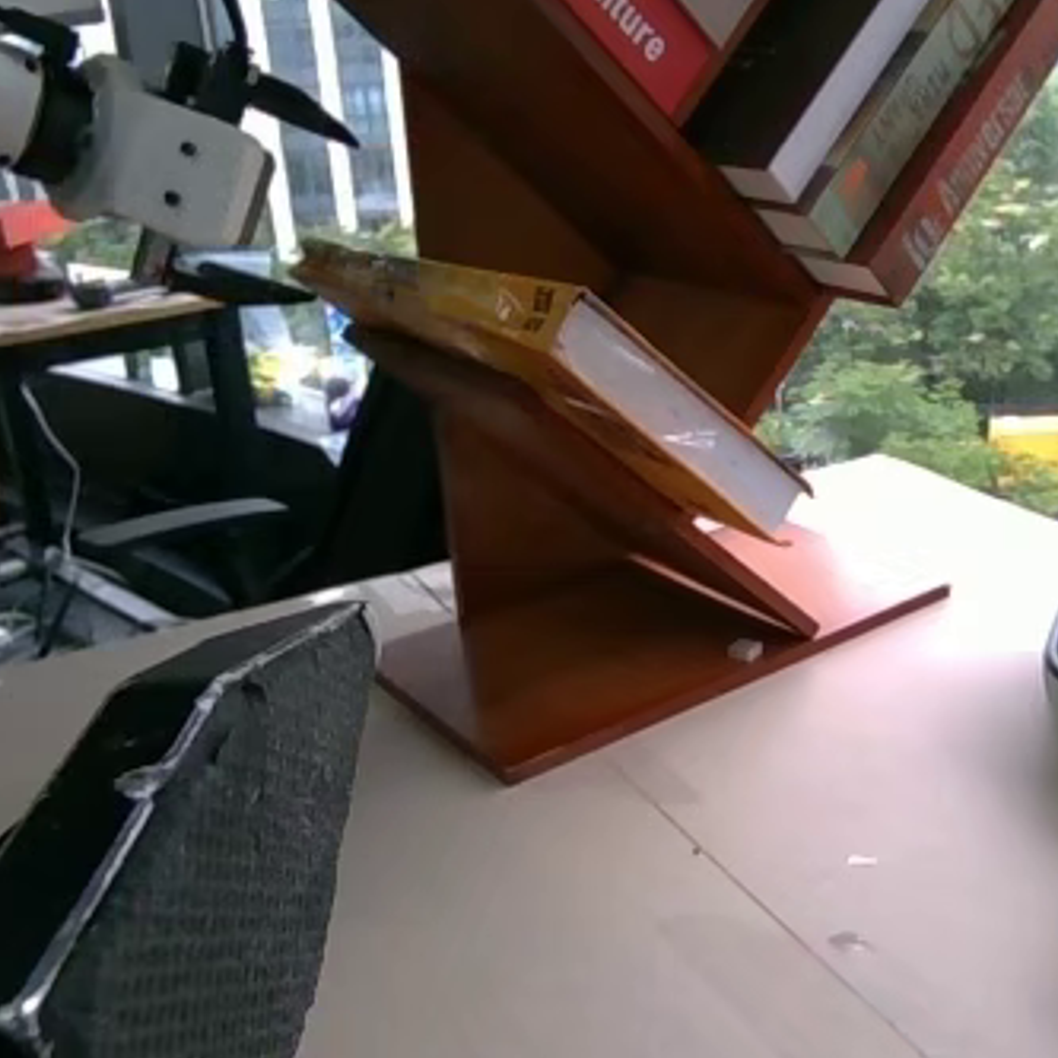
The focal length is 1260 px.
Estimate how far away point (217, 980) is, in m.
0.071
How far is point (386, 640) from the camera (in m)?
0.659
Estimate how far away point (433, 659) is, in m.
0.619
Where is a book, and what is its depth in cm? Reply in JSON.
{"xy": [551, 357], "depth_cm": 43.0}
